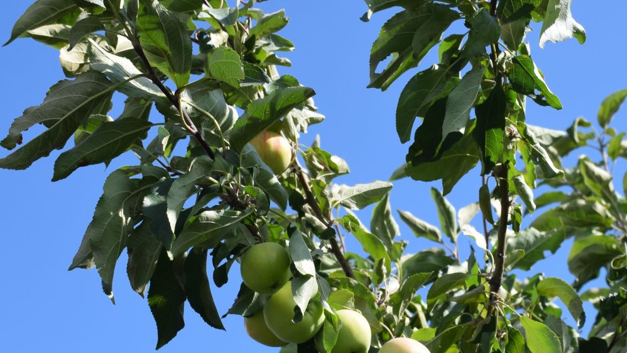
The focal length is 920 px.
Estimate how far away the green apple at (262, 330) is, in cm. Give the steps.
Edge pixels: (253, 314), (279, 347)
Real size ≈ 12.1 cm
Apparent size = √((279 − 253)² + (347 − 314)²) = 42 px
Distance = focal length × real size / apparent size = 920 × 12.1 / 42 = 265.0 cm
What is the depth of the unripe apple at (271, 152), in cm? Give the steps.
Edge pixels: (260, 132), (288, 168)
Real size ≈ 12.4 cm
Apparent size = √((288 − 260)² + (168 − 132)²) = 46 px
Distance = focal length × real size / apparent size = 920 × 12.4 / 46 = 248.0 cm
